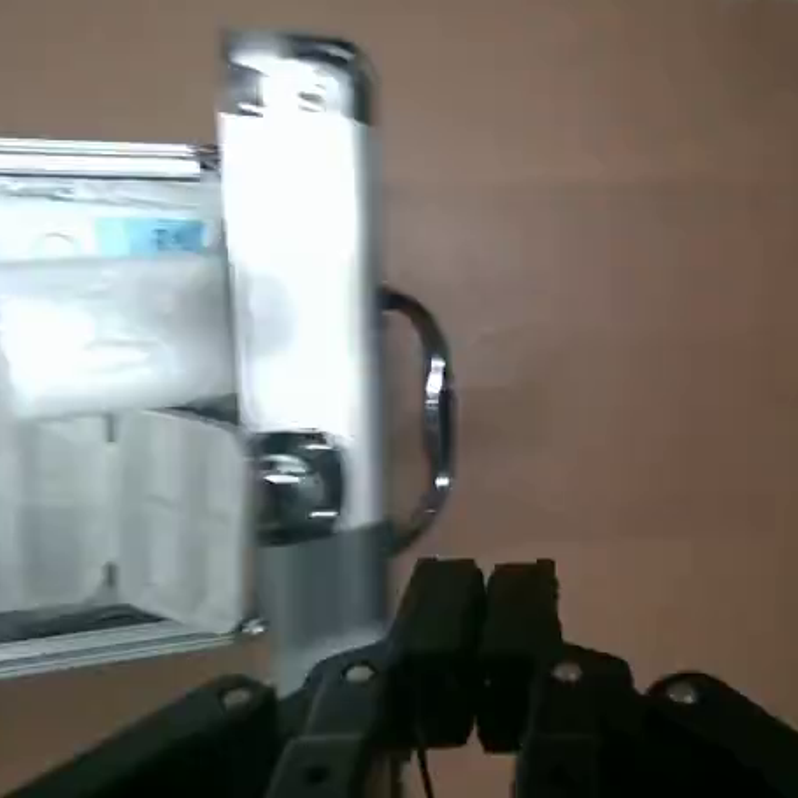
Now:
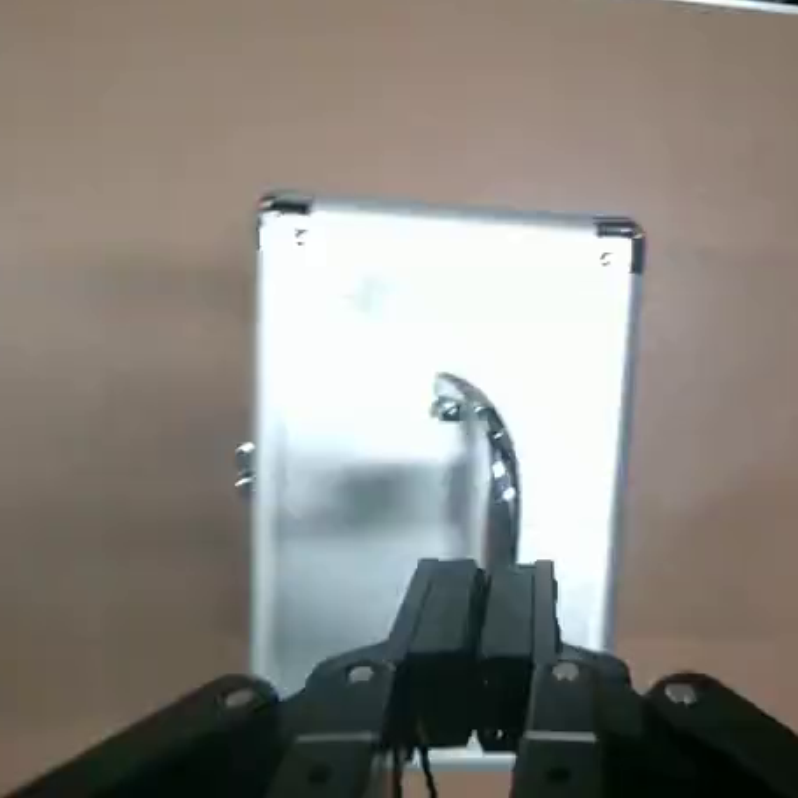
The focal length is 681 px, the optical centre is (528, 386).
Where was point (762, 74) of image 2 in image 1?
[416, 5]
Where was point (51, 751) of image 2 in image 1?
out of view
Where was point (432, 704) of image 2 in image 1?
on the gripper
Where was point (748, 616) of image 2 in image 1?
[470, 528]
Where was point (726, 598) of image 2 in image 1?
[447, 514]
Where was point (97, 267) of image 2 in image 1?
out of view
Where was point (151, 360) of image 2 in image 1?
out of view
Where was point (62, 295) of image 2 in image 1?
out of view
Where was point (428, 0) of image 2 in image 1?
out of view
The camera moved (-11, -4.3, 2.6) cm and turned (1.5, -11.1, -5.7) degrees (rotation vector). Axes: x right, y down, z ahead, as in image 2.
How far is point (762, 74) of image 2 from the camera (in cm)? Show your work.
Match in image 1: (416, 5)
Lens distortion: small
Without the rotation = (416, 5) rotated by (-1.5, 11.1, 5.7) degrees = (586, 28)
Shift in x = 586 - 762 = -176 px
Pixels from centre = 586 - 528 = 58 px
Depth = (focal length * move right - pixels from centre * move ahead) / shift = (681 * (-11) - 58 * 2.6) / (-176) = (-7491 - 150.8) / (-176) = -7641.8 / (-176) = 43.4 cm
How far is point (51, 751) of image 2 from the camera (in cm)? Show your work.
Match in image 1: out of view, so can't triangulate
Depth by eye: about 44.2 cm
